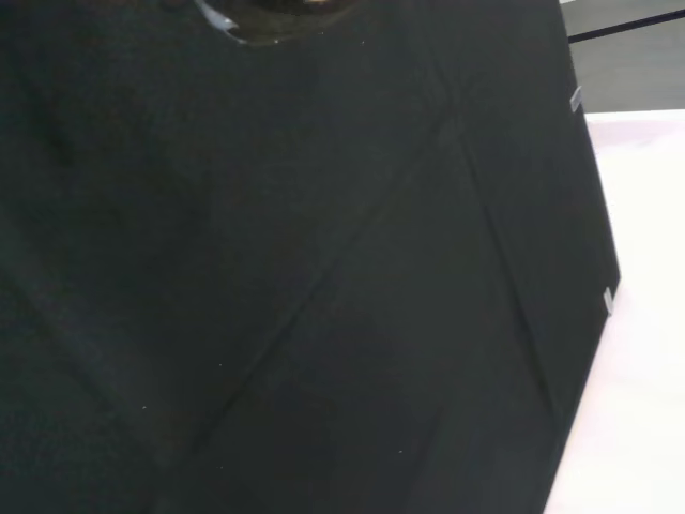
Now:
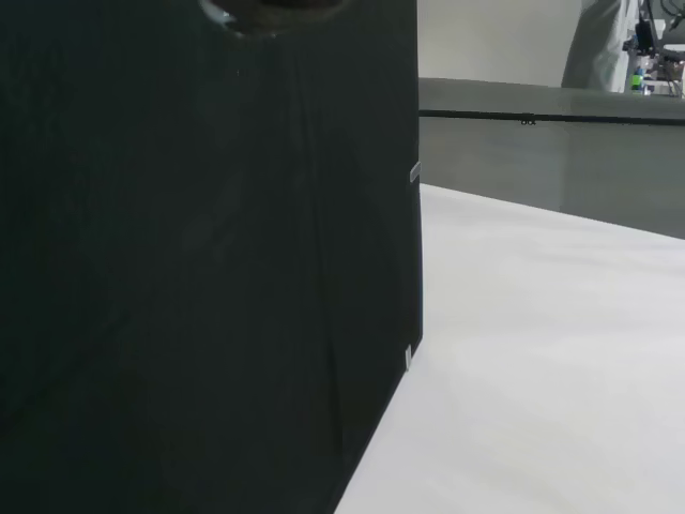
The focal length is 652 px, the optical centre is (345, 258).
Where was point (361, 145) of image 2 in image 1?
[508, 84]
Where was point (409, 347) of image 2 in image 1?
[607, 290]
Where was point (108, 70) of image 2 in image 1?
[240, 69]
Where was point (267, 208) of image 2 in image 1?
[421, 171]
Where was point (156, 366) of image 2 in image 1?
[345, 346]
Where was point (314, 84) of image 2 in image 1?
[444, 32]
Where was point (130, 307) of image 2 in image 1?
[308, 294]
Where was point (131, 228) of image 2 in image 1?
[293, 217]
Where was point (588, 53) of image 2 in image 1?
out of view
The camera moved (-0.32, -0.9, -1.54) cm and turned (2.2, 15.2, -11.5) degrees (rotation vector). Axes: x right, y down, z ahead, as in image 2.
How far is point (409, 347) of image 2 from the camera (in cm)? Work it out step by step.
Match in image 1: (607, 290)
Lens distortion: small
Corrected for the turn = (607, 290) rotated by (-2.2, -15.2, 11.5) degrees = (410, 344)
Shift in y = 344 - 347 = -3 px, too small to triangulate
Depth ≈ 107.9 cm
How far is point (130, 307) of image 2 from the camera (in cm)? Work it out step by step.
Match in image 1: (308, 294)
Lens distortion: small
Corrected for the turn = (308, 294) rotated by (-2.2, -15.2, 11.5) degrees = (119, 295)
Shift in y = 295 - 307 = -12 px
Pixels from centre = 295 - 258 = 37 px
Depth = (focal length × move down - pixels from centre × move ahead) / shift = (652 × (-0.9) - 37 × (-1.54)) / (-12) = (-586.8 - (-56.98)) / (-12) = -529.82 / (-12) = 44.2 cm
